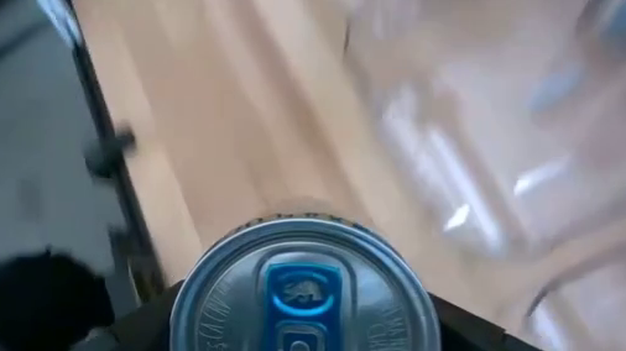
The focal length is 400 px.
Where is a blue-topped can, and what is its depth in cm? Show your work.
Pixel: (307, 341)
Endpoints: (171, 327), (438, 330)
Span in pixels = sqrt((438 - 171)^2 + (330 - 327)^2) = 267 px
True span ≈ 4.8 cm
Depth = focal length * true span / span in pixels = 400 * 4.8 / 267 = 7.2 cm
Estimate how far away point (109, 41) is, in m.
0.434
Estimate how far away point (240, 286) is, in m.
0.072
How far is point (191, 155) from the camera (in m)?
0.375
